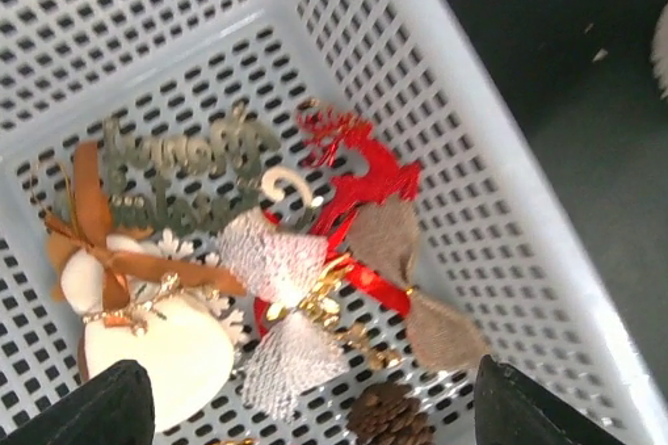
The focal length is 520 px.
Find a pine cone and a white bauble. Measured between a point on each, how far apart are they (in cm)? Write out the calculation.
Pine cone: at (391, 420), depth ≈ 26.5 cm
White bauble: at (156, 355), depth ≈ 26.5 cm
Gap in the image plane ≈ 12.6 cm
Depth gap = 26.5 - 26.5 = 0.0 cm
Total distance = √(gap in the image plane² + depth gap²) = √(12.6² + 0.0²) = 12.6 cm
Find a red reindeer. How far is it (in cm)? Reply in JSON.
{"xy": [360, 173], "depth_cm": 29.3}
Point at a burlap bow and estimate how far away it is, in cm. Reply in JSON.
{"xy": [444, 336], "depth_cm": 28.8}
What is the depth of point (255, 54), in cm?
29.5
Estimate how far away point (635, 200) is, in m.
0.310
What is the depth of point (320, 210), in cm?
29.3
